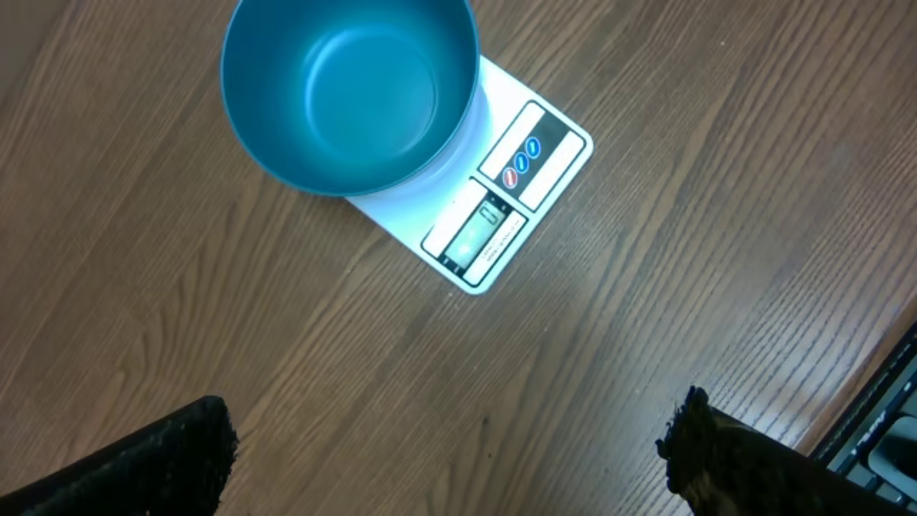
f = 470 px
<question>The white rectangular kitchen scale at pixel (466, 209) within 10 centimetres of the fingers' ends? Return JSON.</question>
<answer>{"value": false}</answer>
